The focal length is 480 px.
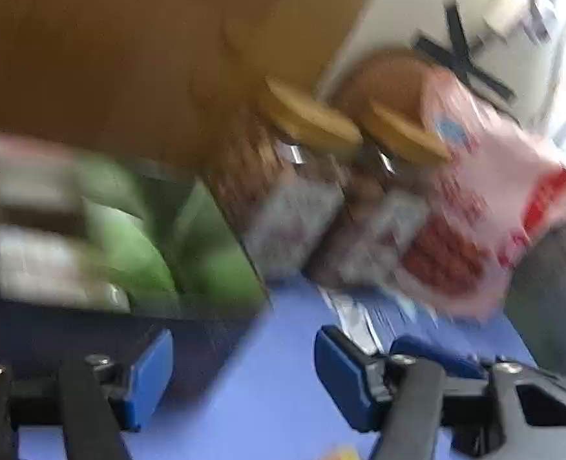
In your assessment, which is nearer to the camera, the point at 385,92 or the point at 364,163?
the point at 364,163

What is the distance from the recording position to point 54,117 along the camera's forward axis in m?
0.331

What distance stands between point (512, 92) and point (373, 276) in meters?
0.325

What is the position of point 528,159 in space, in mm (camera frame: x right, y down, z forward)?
(260, -73, 457)

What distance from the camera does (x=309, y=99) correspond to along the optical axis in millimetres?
399

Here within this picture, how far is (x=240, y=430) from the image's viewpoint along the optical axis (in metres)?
0.272

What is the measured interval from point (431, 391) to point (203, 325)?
0.515 feet

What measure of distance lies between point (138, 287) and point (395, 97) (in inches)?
12.26

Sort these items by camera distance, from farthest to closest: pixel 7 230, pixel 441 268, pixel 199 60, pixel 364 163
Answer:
pixel 441 268
pixel 364 163
pixel 199 60
pixel 7 230

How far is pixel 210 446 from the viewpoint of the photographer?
251 mm

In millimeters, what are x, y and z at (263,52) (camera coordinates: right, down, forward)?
(-14, -147, 379)

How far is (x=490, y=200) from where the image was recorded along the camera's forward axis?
46.5cm

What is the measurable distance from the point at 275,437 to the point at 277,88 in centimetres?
26.2

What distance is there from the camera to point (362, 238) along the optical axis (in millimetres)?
423

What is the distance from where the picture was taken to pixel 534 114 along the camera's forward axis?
613 millimetres

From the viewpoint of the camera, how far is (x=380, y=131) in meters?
0.405

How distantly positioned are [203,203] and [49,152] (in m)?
0.107

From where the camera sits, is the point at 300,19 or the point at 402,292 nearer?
the point at 300,19

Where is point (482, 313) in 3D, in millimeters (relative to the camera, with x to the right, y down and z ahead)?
(244, 101, 546)

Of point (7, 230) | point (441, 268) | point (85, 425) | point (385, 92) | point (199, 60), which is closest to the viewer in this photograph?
point (85, 425)

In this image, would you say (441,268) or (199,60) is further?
(441,268)

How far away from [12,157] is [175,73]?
15.5 centimetres

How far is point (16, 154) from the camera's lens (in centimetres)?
24.8
